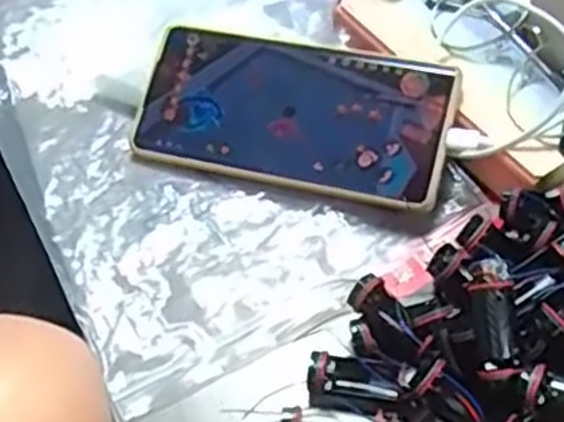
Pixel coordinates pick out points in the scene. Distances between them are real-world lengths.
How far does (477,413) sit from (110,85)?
0.869ft

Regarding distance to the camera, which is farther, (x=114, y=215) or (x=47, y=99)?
(x=47, y=99)

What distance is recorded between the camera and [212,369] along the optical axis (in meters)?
0.379

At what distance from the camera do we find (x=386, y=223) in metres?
0.416

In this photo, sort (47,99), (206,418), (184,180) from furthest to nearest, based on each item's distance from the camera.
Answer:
(47,99) → (184,180) → (206,418)

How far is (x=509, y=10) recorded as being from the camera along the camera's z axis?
1.409ft

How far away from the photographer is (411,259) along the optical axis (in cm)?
40.0

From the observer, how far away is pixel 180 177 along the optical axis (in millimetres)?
444

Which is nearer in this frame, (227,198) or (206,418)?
(206,418)

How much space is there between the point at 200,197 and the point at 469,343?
0.542 feet

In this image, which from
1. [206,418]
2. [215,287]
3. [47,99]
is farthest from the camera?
[47,99]

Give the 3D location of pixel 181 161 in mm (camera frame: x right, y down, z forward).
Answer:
(-52, -26, 443)

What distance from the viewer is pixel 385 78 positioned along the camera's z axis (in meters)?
0.424

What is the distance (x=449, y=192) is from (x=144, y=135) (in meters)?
0.162

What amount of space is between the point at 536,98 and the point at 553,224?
0.290ft

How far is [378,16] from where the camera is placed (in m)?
0.470

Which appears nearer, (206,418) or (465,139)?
(206,418)

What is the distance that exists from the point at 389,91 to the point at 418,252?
8.2 centimetres

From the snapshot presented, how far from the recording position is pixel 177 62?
458 mm

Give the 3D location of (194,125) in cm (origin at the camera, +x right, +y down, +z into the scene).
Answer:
(-4.5, -4.5, 44.7)

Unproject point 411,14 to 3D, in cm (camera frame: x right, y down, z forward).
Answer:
(7.1, -10.8, 46.2)

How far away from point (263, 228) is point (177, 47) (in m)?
0.115

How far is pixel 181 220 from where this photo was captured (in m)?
0.430
